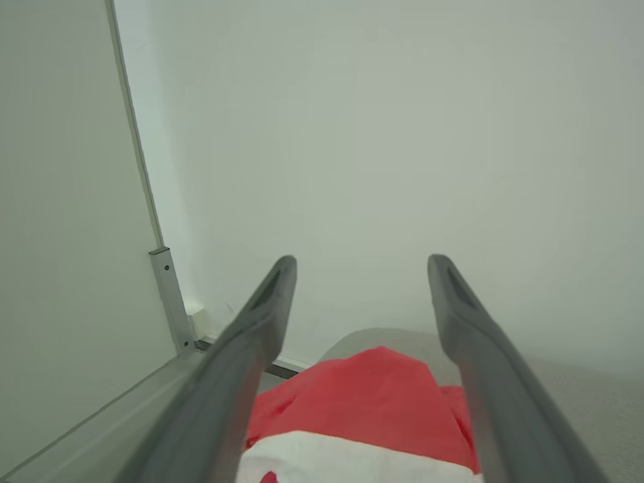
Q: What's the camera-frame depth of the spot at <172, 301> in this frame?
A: Around 90.5 cm
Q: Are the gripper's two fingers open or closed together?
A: Open
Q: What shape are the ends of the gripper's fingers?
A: Narrow and rounded
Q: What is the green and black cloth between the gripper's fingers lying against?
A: The cloth is red and white, not green and black
